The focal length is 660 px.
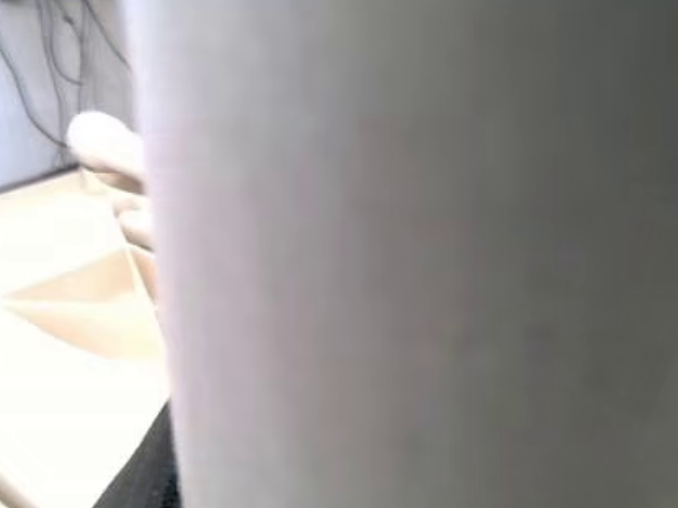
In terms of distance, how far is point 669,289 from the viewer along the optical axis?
1.91 inches

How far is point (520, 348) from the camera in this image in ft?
0.158

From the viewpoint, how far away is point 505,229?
0.151 ft

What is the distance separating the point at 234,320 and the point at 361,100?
0.020m

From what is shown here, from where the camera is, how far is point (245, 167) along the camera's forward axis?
0.050 m

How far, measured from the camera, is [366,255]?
48mm

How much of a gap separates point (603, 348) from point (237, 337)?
0.091 feet

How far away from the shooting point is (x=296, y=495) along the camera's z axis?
0.056 m

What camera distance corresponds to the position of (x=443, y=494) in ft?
0.173

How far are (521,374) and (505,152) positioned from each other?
16 mm

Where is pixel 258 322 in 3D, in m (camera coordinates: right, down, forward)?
(-0.006, 0.005, 0.052)

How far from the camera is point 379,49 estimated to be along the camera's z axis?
0.046m

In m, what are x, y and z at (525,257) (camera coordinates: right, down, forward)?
(0.013, 0.000, 0.046)

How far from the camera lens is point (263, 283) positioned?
0.168 feet

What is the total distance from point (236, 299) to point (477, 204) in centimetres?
2.0

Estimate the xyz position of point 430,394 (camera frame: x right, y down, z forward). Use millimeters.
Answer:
(7, 11, 50)

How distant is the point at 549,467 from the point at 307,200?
0.092 feet
